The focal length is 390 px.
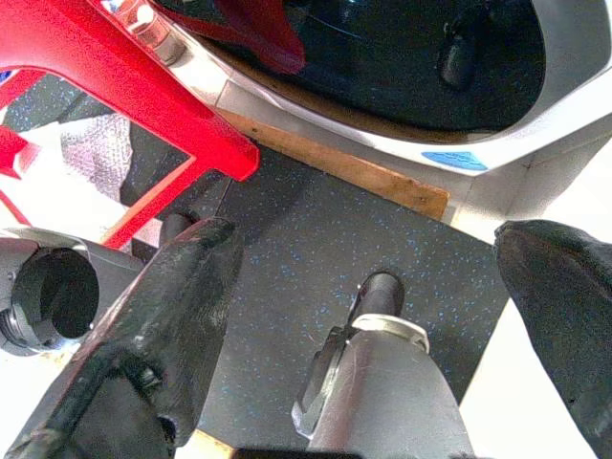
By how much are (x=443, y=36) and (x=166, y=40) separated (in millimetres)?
555

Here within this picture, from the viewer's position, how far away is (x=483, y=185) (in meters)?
0.76

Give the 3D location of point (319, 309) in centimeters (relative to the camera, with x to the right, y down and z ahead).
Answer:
(1.8, 13.3, 62.2)

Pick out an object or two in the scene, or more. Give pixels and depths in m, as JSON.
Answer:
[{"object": "wooden plinth", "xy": [383, 177], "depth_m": 0.683}, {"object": "floor", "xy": [316, 238], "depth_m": 0.627}]

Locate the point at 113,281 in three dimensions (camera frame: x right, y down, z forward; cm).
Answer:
(-19.3, 5.4, 37.7)

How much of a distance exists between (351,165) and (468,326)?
1.074 ft

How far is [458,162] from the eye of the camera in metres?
0.59

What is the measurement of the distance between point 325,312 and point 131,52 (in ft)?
1.46

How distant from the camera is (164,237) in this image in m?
0.64

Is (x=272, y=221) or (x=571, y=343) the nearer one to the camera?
(x=571, y=343)

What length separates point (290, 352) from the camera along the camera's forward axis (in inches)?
24.66

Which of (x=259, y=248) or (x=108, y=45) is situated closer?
(x=108, y=45)

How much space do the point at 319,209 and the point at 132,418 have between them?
573 millimetres

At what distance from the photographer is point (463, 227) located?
759 mm

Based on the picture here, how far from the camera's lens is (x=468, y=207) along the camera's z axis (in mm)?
760

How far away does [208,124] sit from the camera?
19.59 inches

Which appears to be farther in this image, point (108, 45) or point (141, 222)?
point (141, 222)

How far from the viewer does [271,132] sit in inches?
28.16
